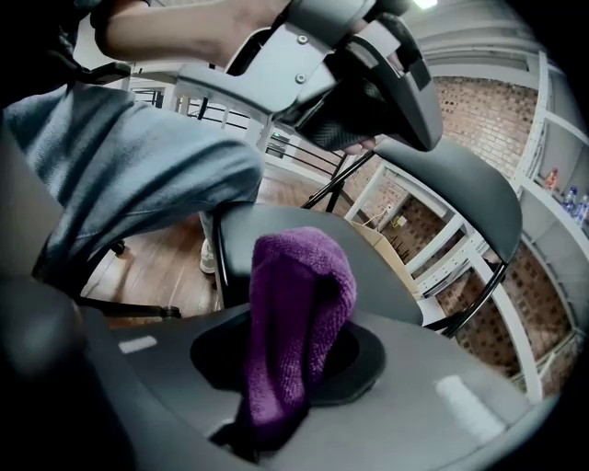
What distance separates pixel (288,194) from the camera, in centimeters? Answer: 144.7
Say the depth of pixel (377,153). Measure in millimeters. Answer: 322
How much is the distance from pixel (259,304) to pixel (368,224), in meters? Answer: 1.906
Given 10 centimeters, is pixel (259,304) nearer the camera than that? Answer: yep
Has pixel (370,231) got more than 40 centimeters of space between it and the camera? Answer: yep
